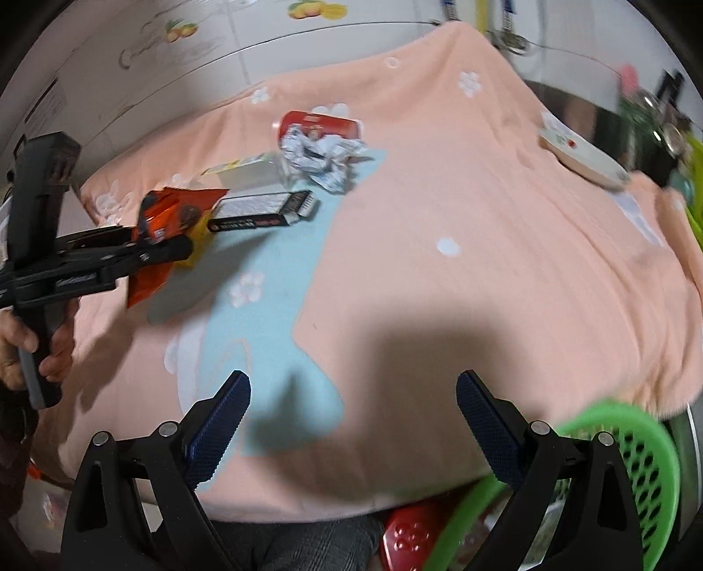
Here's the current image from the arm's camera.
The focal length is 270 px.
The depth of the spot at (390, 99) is 14.2 inches.
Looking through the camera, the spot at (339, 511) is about 4.3 inches away.
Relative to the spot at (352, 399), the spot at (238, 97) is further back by 7.9 inches.
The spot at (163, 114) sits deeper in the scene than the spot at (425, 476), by 8.5 inches.
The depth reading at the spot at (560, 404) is 4.6 inches.
